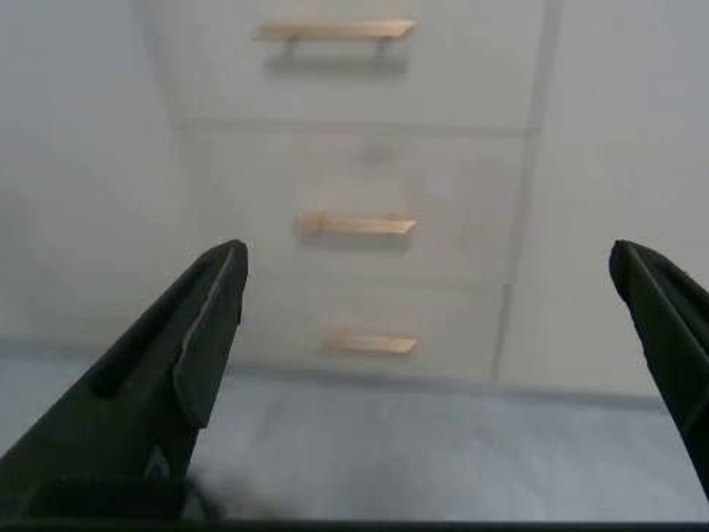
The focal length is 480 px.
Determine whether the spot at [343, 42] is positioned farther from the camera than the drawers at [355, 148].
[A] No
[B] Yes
[A] No
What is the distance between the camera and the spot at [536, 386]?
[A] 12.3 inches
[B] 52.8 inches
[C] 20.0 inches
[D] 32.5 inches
[D] 32.5 inches
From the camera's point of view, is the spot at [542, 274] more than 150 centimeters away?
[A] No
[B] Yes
[A] No
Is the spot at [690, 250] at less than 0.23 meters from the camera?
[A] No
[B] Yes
[A] No
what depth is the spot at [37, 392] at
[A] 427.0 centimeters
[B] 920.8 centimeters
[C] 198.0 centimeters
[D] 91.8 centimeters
[D] 91.8 centimeters
